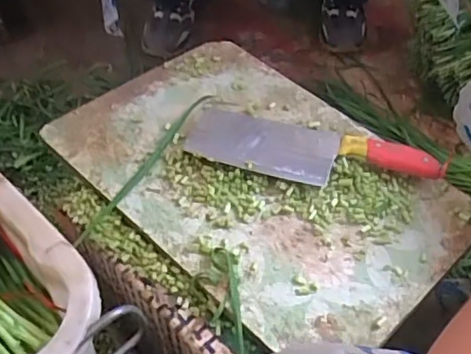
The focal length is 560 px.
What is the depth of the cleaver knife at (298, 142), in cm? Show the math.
Edge pixels: (188, 131), (442, 177)
Real span parallel to the image plane ≈ 30.5 cm
Span in pixels = √((442 − 188)² + (177 − 131)²) = 258 px
Distance = focal length × real span ÷ span in pixels = 560 × 30.5 ÷ 258 = 66.2 cm
